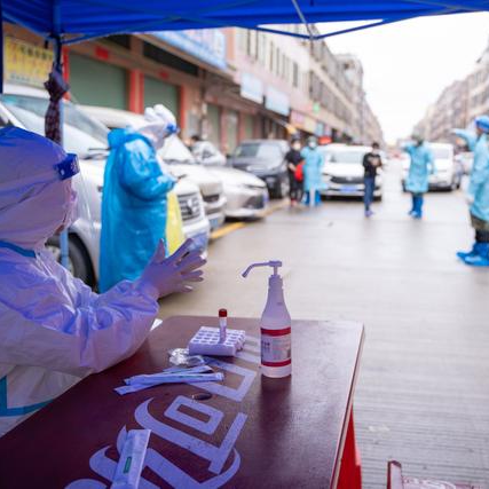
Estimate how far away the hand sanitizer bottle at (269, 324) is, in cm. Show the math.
Edges: (260, 262), (279, 378)
Physical size: about 38.4 cm
Size in pixels = sqrt((279 - 260)^2 + (378 - 262)^2) = 118 px
Focal length: about 610 px
Depth = focal length * physical size / size in pixels = 610 * 38.4 / 118 = 198.5 cm
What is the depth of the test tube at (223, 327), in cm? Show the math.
Edges: (222, 308), (222, 342)
Physical size: about 13.2 cm
Size in pixels = 342 - 308 = 34 px
Depth = focal length * physical size / size in pixels = 610 * 13.2 / 34 = 236.8 cm
